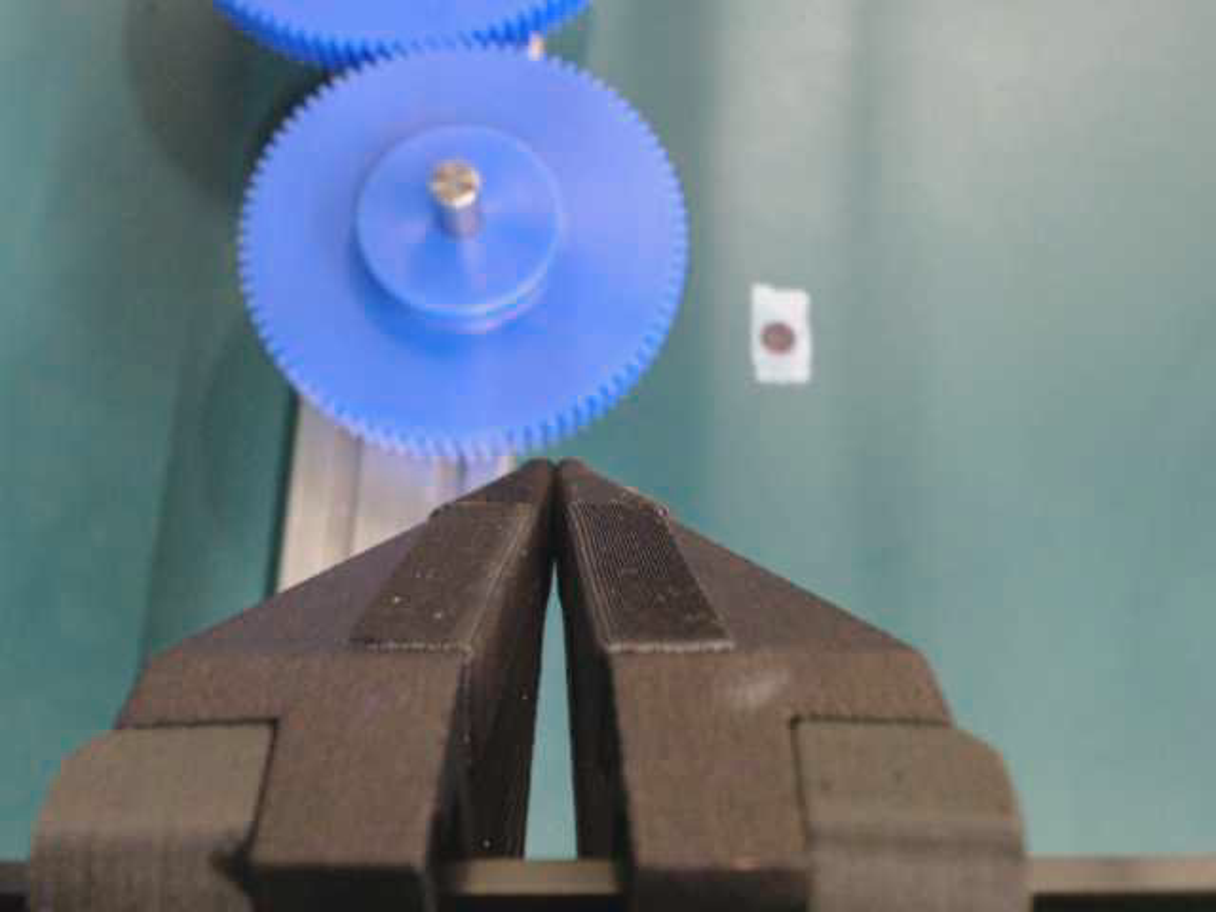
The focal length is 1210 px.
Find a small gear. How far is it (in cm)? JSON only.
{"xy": [466, 223], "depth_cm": 31.4}
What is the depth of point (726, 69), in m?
0.414
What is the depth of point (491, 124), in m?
0.345
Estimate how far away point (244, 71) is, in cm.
41.6
